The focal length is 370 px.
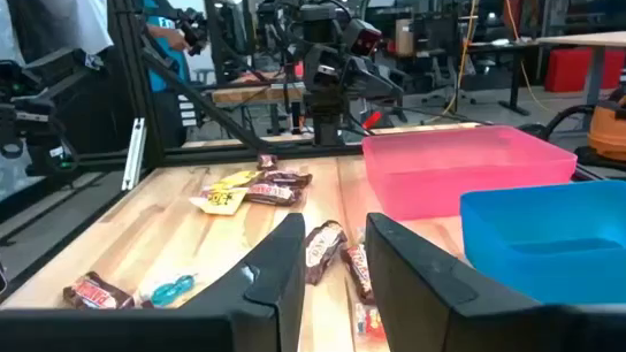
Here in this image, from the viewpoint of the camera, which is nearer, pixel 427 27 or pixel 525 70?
pixel 427 27

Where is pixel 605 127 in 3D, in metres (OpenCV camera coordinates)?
(1.912, -0.319, 2.435)

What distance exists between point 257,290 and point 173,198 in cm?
60.7

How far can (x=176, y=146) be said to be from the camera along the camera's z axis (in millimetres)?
852

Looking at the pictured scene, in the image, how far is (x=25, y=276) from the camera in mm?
423

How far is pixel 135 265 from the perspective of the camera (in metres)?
0.437

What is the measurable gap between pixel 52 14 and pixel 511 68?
4.286 meters

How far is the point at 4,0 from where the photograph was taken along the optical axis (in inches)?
91.84

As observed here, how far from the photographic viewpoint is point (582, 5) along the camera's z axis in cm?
392.1

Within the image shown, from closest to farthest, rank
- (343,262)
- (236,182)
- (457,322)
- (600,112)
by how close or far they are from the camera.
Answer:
(457,322)
(343,262)
(236,182)
(600,112)

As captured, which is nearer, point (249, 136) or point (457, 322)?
point (457, 322)

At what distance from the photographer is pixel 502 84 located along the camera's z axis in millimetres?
4200

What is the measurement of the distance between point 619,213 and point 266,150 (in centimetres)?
58.0

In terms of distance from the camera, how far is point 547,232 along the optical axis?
41.7cm

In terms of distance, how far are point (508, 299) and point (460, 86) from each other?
14.947 ft

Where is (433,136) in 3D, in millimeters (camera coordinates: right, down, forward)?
(206, -68, 645)

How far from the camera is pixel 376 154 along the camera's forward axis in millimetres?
650

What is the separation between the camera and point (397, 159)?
0.655 m

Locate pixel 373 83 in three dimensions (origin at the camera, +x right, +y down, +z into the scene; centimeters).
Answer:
(8.7, -13.3, 53.8)

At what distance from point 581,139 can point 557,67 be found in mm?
1530

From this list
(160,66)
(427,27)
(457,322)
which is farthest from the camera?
(427,27)

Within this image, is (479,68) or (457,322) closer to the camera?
(457,322)

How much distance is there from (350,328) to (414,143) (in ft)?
1.327
